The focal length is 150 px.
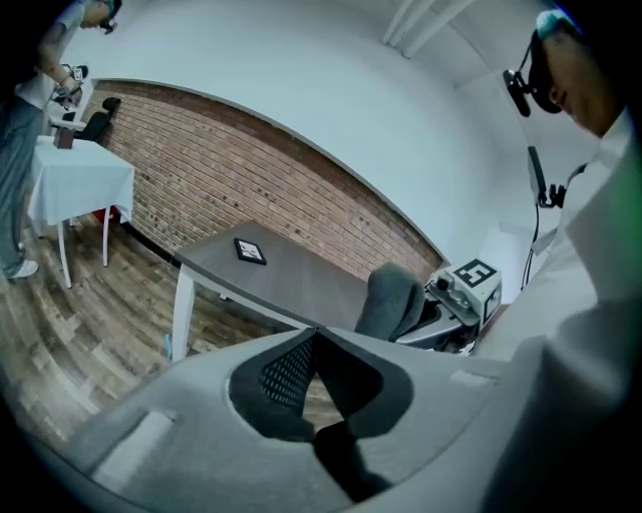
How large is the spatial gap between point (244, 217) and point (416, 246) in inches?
63.70

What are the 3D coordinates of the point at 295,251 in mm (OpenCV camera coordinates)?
(-156, -19, 1003)

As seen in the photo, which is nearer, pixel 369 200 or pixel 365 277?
pixel 369 200

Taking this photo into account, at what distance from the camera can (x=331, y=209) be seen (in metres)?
1.171

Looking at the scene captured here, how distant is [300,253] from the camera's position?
1.031 meters

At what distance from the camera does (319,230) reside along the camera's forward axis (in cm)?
121.2

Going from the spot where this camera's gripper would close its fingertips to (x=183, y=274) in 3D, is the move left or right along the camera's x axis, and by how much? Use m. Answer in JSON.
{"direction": "left", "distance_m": 0.427}

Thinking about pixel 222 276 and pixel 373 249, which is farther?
pixel 373 249

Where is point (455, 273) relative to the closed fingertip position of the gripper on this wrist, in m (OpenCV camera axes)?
(0.211, -0.024, 0.084)

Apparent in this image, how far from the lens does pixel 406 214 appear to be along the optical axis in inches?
44.48

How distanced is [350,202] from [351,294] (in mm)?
714

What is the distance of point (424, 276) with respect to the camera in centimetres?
153.8

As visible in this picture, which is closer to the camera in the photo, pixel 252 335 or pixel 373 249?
pixel 252 335

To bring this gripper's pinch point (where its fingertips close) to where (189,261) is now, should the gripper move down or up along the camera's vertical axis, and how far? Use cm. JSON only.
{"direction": "up", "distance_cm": 3.6}

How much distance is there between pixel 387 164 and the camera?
3.216 ft

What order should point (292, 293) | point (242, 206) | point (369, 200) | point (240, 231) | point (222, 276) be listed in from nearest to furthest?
point (222, 276) → point (292, 293) → point (240, 231) → point (242, 206) → point (369, 200)

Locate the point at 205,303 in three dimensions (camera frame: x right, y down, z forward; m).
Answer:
(-0.961, 0.409, 1.081)

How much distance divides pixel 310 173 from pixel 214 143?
801mm

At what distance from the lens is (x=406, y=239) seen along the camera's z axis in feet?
4.434

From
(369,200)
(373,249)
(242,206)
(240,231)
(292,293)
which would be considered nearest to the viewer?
(292,293)

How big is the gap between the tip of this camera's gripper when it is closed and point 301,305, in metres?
0.430

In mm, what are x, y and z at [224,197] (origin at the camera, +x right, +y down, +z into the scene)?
(-727, -440, 1022)

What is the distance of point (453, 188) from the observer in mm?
1104

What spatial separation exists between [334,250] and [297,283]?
698 millimetres

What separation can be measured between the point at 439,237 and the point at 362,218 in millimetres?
824

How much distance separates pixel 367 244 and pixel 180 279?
1.288 m

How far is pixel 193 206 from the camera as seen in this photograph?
0.999m
